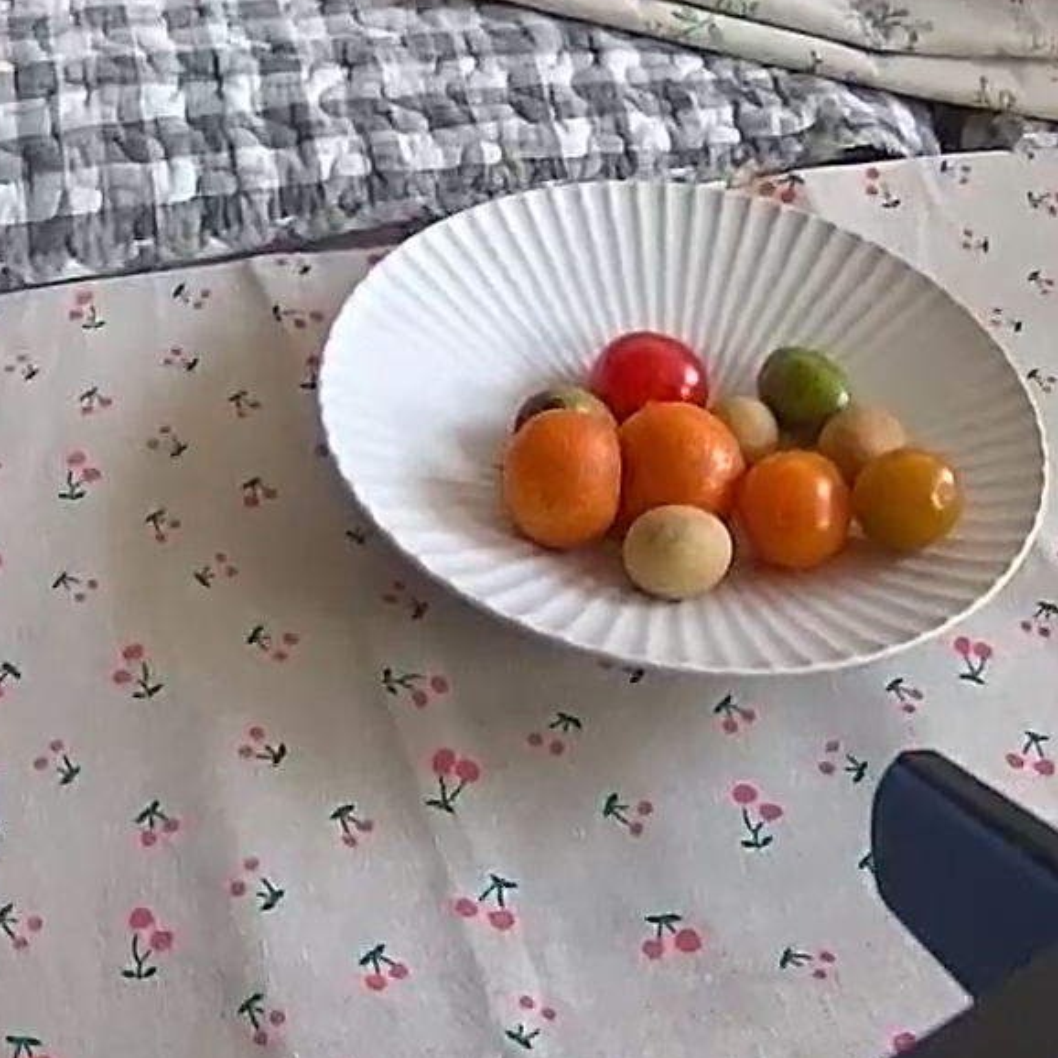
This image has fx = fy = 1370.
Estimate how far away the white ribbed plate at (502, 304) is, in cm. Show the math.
Physical size ~ 21.5 cm
Opposite edges: (334, 328), (1034, 528)
Apparent size = sqrt((1034 - 334)**2 + (528 - 328)**2) = 728 px
Distance from the camera = focal length * physical size / apparent size = 1370 * 21.5 / 728 = 40.5 cm
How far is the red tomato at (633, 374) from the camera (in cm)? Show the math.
Physical size ~ 3.5 cm
Opposite edges: (591, 381), (701, 363)
Apparent size = sqrt((701 - 591)**2 + (381 - 363)**2) = 111 px
Distance from the camera = focal length * physical size / apparent size = 1370 * 3.5 / 111 = 43.2 cm
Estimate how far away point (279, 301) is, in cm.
47.9
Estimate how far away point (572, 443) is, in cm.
36.3
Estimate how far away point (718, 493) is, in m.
0.373
